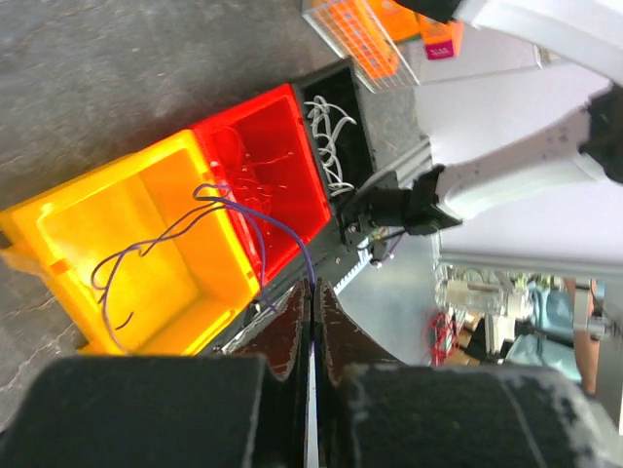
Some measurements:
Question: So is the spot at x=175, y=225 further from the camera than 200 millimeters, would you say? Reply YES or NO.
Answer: YES.

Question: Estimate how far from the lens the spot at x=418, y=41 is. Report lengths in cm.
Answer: 53.6 centimeters.

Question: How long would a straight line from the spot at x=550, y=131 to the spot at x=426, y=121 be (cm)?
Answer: 45.6 centimeters.

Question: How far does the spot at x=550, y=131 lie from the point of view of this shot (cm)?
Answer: 39.3 centimeters.

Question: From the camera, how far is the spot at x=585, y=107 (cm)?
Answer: 36.4 centimeters.

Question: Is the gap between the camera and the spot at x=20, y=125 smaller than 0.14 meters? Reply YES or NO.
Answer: NO.

